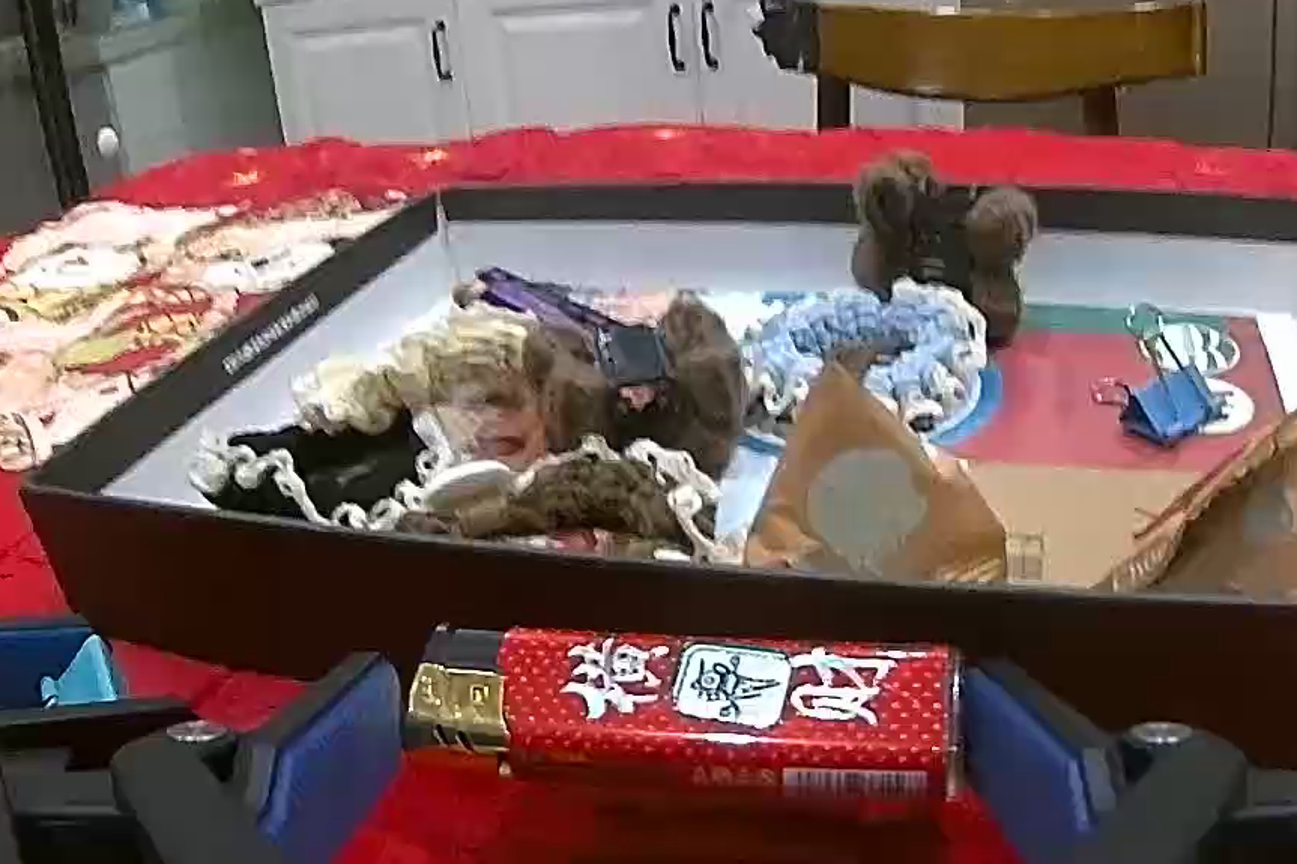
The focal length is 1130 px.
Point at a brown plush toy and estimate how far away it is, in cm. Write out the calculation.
Location: (928, 233)
Edge pixels: (859, 214), (1016, 270)
Size in the image = sqrt((1016 - 859)^2 + (270 - 214)^2) = 167 px
Real size: about 4.8 cm
Depth = focal length * real size / size in the image = 1130 * 4.8 / 167 = 32.5 cm
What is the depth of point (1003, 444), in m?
0.270
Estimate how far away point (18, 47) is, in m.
1.640
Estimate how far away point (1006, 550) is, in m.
0.230
